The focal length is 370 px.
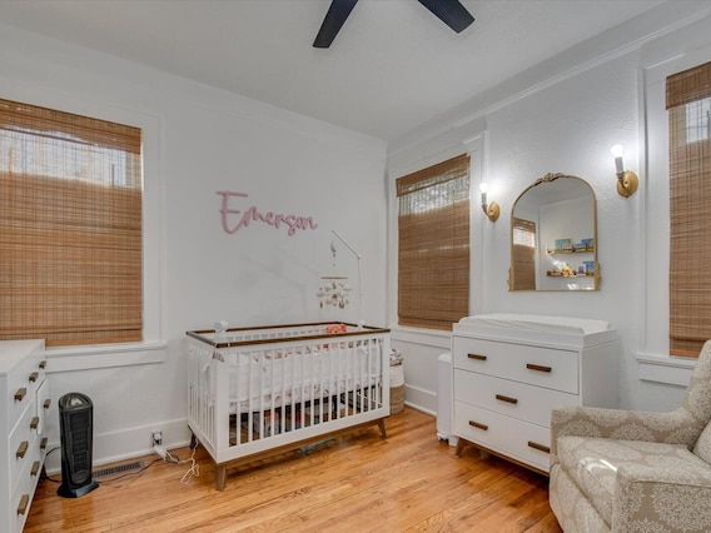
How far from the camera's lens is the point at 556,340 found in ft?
6.44

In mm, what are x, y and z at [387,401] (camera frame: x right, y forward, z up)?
(238, 2750, -996)

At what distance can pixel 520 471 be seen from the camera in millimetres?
2194

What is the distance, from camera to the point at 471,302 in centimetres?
292

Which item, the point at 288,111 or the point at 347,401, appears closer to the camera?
the point at 347,401

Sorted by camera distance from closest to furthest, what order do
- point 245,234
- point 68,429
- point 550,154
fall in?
point 68,429
point 550,154
point 245,234

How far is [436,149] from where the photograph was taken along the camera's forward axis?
10.8ft

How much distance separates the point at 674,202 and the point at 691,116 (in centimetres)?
43

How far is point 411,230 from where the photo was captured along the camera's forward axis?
352 centimetres

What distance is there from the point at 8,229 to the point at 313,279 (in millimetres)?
1982

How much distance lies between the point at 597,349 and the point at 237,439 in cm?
201

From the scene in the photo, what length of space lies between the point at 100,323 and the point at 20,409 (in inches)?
30.2

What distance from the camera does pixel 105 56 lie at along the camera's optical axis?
2.37 metres

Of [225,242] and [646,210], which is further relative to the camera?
[225,242]

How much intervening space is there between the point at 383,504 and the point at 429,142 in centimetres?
281

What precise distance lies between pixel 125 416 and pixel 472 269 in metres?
2.63

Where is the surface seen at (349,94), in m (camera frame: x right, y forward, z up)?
(-0.04, 2.86, 1.32)

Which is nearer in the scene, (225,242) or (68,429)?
(68,429)

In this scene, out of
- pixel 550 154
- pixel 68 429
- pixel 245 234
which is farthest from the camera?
pixel 245 234

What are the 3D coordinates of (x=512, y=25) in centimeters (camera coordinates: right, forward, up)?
(89, 210, 136)

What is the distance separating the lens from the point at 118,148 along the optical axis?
2.43 meters

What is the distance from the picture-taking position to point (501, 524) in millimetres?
1706

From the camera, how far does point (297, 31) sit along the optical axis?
2.13 meters
